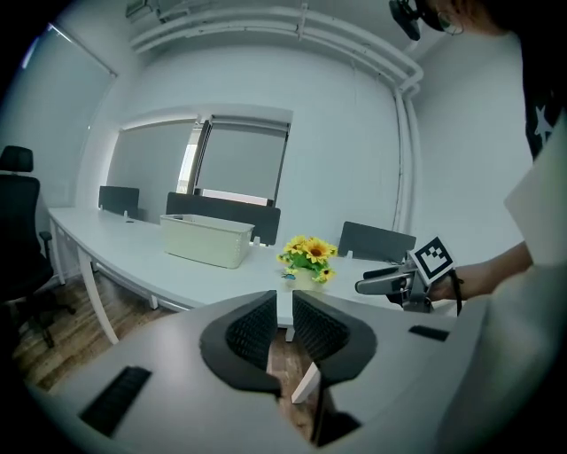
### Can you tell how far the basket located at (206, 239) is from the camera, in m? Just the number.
0.419

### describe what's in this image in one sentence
A fisheye view past dark gripper fingers shows a white table with a pale bin and yellow flowers on it, while a person at the right holds a handheld device with a black-and-white marker, in a white-walled room.

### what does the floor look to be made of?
wood or wood-look planks

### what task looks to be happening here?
Someone seems to be using handheld grippers to handle the things on the table, possibly the flowers.

